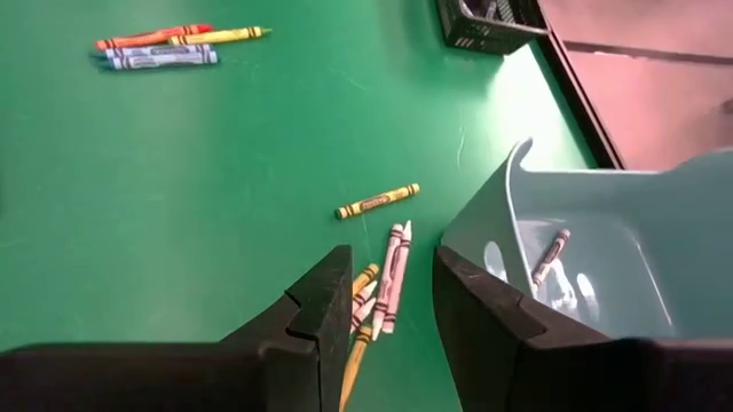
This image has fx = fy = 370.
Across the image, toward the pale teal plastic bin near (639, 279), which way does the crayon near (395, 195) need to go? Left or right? Right
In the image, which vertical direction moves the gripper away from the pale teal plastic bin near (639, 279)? Up
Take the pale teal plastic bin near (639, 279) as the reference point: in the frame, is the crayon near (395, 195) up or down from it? Up
